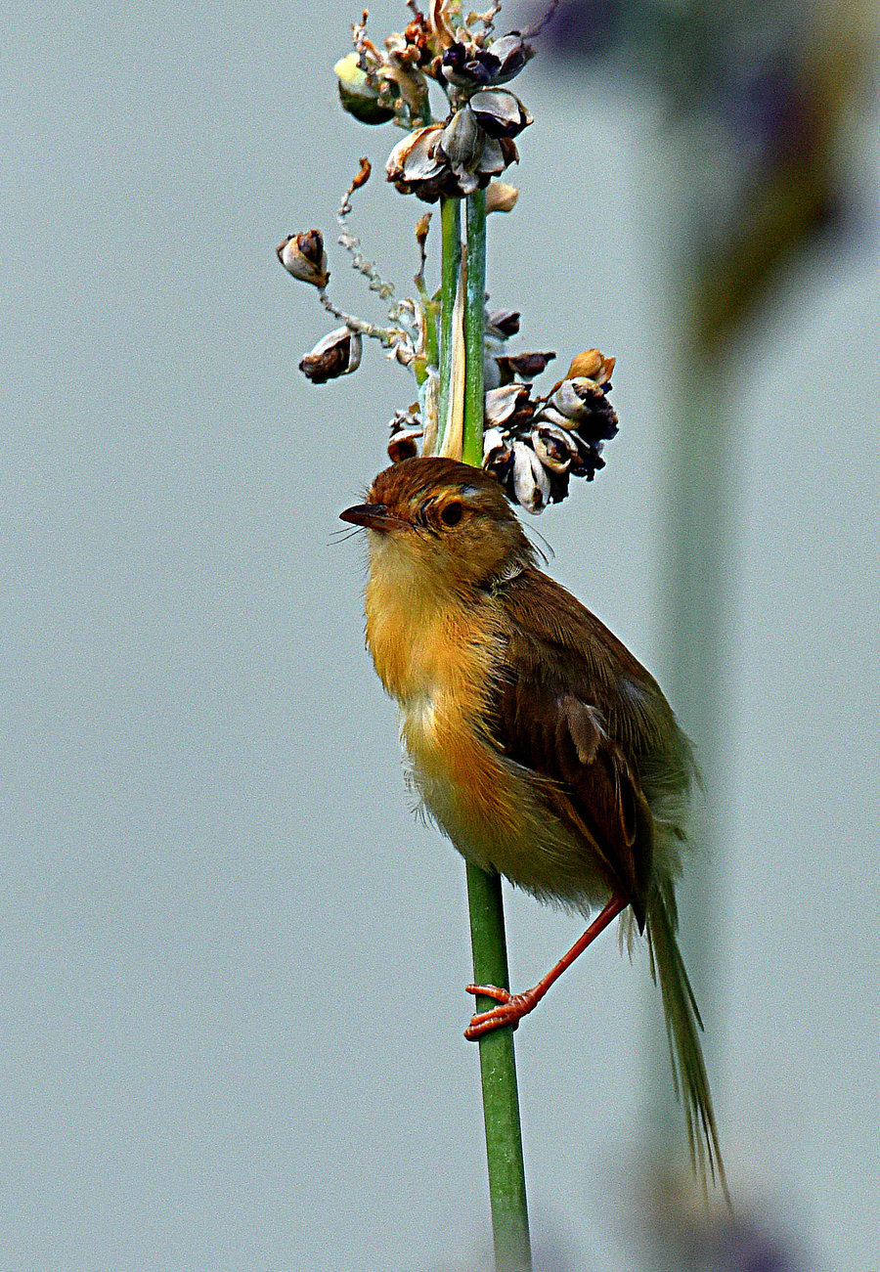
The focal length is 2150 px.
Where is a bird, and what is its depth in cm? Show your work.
Pixel: (533, 736)
Opposite edges: (401, 461), (722, 1184)
Size in the image = sqrt((722 - 401)^2 + (1184 - 461)^2) = 791 px
Real size: about 11.7 cm
Distance = focal length * real size / size in the image = 2150 * 11.7 / 791 = 31.8 cm
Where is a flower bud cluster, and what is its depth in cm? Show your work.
Pixel: (550, 431)
Opposite edges: (504, 486), (612, 358)
Size in the image = sqrt((612 - 504)^2 + (486 - 358)^2) = 167 px
Real size: about 2.3 cm
Distance = focal length * real size / size in the image = 2150 * 2.3 / 167 = 29.6 cm
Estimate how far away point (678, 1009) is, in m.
0.322
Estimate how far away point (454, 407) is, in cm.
28.6
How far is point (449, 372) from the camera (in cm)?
28.4
